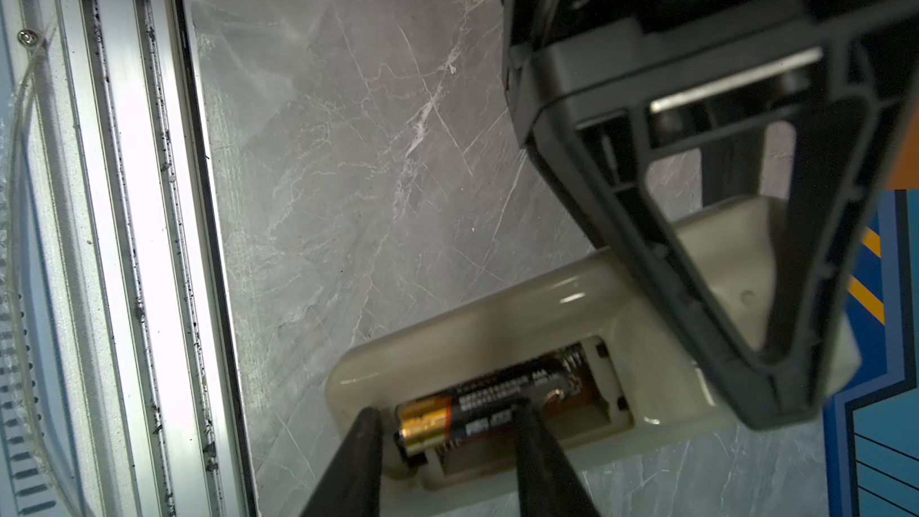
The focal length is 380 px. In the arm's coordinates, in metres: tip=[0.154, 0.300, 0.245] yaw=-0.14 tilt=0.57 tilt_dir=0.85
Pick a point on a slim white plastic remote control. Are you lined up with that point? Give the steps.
Slim white plastic remote control: pixel (512, 313)
Spot straight below the gripper: (449, 423)
Gap right in the picture ≈ 0.017 m
Gap up in the picture ≈ 0.025 m
Picture right, in the arm's axes = (cos(yaw), sin(yaw)) = (cos(-0.14), sin(-0.14)) = (0.990, -0.140)
Picture up, in the arm's axes = (-sin(yaw), cos(yaw)) = (0.140, 0.990)
Move = gap right × picture right + gap up × picture up = 0.017 × (0.990, -0.140) + 0.025 × (0.140, 0.990) = (0.020, 0.022) m
Goal = tip + move = (0.154, 0.300) + (0.020, 0.022) = (0.174, 0.322) m
Distance to move = √(0.020² + 0.022²) = 0.030 m
Lined up (within 0.02 m)? 0.030 ≥ 0.02, so no
